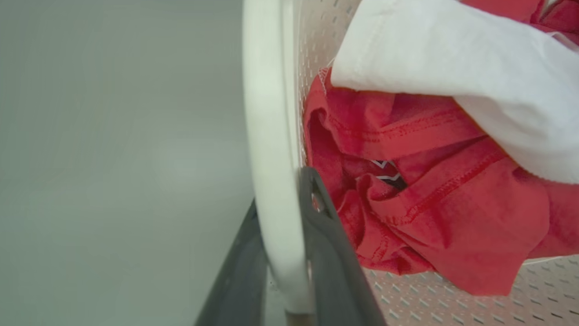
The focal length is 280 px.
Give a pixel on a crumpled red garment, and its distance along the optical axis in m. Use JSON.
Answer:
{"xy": [439, 207], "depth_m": 0.168}

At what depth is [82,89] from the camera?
0.308 m

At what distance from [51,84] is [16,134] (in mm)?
67

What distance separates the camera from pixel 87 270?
28.2cm

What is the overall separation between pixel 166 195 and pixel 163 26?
18.9cm

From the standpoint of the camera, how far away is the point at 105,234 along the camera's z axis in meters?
0.287

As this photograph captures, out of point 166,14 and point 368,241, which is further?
point 166,14

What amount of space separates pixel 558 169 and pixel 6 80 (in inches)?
19.12

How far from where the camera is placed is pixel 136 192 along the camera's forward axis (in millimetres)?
293

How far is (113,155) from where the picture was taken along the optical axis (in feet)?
0.985

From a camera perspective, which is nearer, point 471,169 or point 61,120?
point 471,169

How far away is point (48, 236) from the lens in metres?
0.288

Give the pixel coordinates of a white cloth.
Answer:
(485, 79)

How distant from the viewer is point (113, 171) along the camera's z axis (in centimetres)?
29.7

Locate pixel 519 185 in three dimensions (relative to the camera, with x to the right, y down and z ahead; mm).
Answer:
(125, 12, 150)

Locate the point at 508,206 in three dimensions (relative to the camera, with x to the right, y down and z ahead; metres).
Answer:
(0.120, 0.024, 0.151)

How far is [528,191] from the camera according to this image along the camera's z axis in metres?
0.150

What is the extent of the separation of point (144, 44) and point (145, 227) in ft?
0.663
